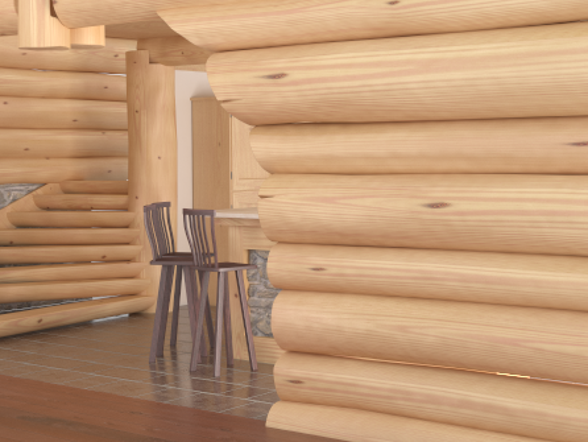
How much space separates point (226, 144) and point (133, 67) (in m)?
1.37

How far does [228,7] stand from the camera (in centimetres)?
785

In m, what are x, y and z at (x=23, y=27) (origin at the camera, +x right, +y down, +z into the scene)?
(-2.09, -1.49, 8.88)

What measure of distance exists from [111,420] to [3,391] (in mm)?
1352

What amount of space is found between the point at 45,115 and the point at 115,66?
1272mm

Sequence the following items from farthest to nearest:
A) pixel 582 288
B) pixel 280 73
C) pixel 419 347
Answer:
pixel 280 73
pixel 419 347
pixel 582 288

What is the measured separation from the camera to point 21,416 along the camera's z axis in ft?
26.0

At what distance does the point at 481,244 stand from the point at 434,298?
0.49 meters

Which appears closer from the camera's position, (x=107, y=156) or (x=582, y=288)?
(x=582, y=288)

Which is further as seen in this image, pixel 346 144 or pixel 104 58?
pixel 104 58

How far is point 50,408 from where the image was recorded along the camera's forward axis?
26.8 ft

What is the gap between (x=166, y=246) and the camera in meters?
10.6

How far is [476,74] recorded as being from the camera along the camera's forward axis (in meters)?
6.60

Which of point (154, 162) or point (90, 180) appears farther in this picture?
point (90, 180)

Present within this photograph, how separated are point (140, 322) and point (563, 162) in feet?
21.8

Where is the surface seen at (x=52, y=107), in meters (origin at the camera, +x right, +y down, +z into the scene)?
(-2.81, -1.31, 13.44)

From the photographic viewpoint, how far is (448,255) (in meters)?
6.92

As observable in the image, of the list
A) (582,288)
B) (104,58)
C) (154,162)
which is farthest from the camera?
(104,58)

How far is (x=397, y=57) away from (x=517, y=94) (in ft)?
2.68

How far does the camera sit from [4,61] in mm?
12828

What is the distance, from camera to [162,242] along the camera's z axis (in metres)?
10.5

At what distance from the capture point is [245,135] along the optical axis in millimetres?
13507

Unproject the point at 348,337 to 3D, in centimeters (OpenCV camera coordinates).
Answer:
(34, 71, 728)
